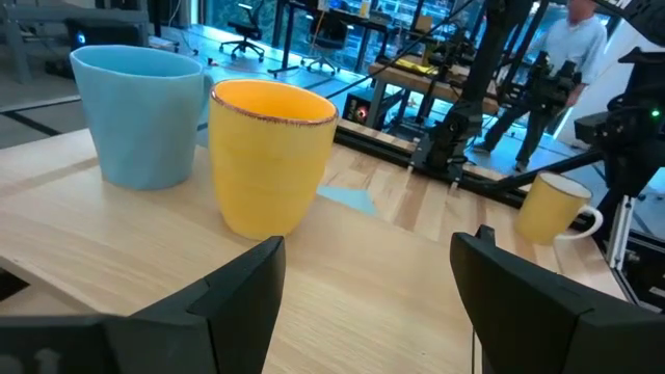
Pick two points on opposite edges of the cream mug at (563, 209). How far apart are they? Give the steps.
Physical span ≈ 12.8 cm
Endpoints: (548, 243), (577, 182)
Span in the image = √((577 - 548)² + (243 - 182)²) = 68 px
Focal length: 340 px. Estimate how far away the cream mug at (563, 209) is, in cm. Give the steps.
Depth = focal length · physical span / span in the image = 340 · 12.8 / 68 = 64.0 cm
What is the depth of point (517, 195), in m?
0.78
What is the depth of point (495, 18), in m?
0.63
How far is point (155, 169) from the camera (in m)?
0.28
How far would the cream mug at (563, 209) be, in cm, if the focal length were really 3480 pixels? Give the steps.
Depth = focal length · physical span / span in the image = 3480 · 12.8 / 68 = 655.1 cm
